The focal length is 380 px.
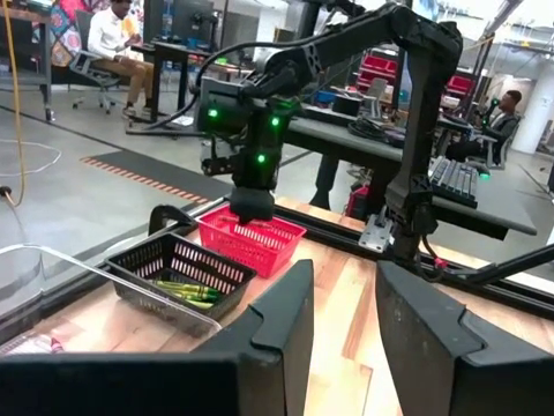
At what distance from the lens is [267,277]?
1.912 ft

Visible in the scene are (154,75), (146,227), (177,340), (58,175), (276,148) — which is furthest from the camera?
(154,75)

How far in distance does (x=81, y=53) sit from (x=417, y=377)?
5745 millimetres

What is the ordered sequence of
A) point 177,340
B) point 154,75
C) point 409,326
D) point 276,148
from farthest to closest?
1. point 154,75
2. point 276,148
3. point 177,340
4. point 409,326

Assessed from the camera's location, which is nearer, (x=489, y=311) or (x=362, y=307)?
(x=362, y=307)

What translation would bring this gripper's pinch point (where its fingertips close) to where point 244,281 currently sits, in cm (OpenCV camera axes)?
(-6.1, 7.3, 37.3)

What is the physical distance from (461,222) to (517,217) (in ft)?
0.510

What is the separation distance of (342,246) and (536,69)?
17.417ft

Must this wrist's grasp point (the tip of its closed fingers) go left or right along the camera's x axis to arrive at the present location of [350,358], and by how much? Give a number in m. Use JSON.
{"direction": "right", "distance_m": 0.070}

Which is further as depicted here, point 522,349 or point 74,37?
point 74,37

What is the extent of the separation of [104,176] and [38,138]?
1033 millimetres

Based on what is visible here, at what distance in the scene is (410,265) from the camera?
0.676 meters

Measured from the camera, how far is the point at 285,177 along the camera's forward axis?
3.661 meters

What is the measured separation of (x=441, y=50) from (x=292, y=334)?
577 millimetres

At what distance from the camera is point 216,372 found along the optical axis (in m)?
0.035

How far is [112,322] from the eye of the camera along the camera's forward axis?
0.447 m

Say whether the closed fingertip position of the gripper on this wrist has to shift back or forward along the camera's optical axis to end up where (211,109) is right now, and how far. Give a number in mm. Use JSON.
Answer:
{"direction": "forward", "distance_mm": 383}

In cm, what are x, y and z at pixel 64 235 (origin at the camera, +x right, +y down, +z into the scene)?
(-116.3, 15.0, 216.2)

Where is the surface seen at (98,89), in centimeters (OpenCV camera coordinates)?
(-250.0, -167.1, 552.9)

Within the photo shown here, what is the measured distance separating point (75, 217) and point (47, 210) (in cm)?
17.8

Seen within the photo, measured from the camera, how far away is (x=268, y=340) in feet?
0.202

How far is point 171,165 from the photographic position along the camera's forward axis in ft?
11.565

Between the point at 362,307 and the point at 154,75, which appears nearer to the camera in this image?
the point at 362,307

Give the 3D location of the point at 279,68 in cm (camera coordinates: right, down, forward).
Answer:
(0.5, -17.9, 48.5)

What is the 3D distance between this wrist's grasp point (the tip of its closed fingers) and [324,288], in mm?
492

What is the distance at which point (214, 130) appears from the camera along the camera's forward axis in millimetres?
508

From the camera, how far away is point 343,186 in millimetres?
3498
